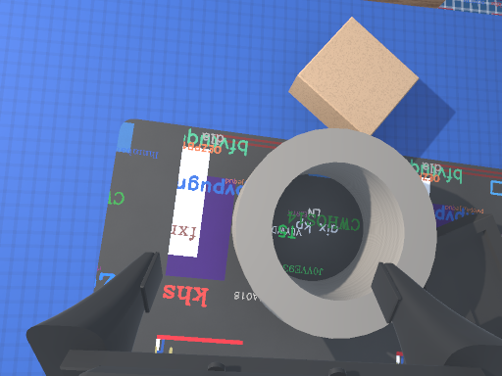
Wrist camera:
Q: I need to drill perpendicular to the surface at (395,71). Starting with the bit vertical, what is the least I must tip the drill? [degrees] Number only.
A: 0
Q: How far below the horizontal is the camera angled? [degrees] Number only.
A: 82
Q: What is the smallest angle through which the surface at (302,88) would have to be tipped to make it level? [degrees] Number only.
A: 90
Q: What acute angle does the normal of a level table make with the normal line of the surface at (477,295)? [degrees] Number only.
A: 0
